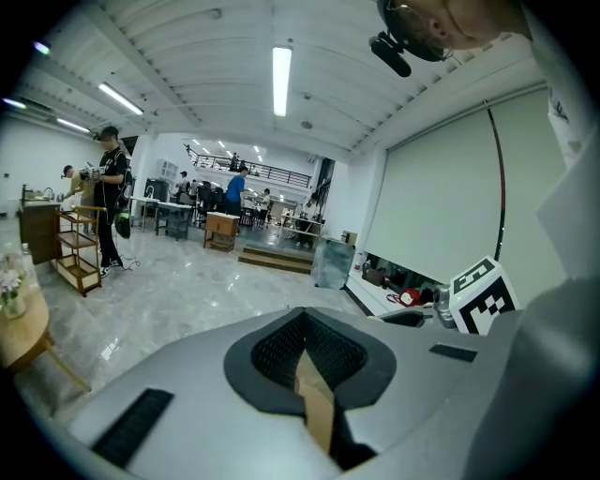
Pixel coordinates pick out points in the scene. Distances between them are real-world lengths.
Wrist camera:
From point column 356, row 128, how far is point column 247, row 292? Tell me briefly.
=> Roughly 3.12 metres.
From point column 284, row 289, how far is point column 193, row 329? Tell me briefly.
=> Roughly 1.23 metres.
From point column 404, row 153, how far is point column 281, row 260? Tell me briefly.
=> Roughly 2.81 metres.
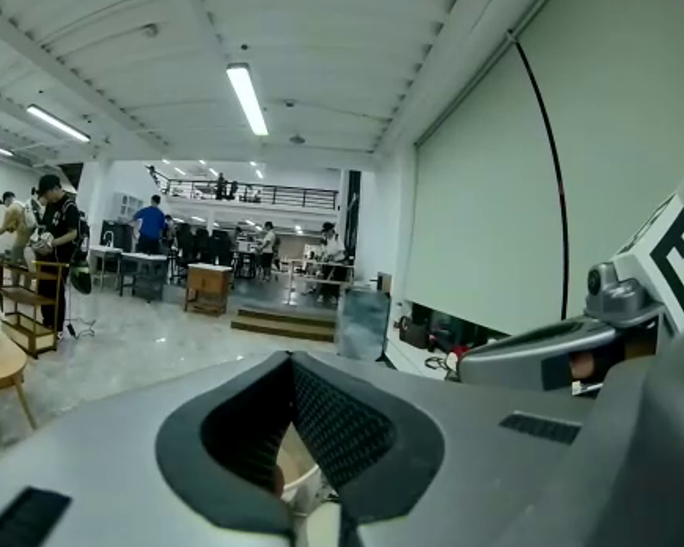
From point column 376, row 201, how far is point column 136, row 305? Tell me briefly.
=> Roughly 3.99 metres.
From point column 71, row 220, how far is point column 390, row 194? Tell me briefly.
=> Roughly 3.46 metres.
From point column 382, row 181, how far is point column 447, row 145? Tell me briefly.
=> Roughly 1.37 metres.
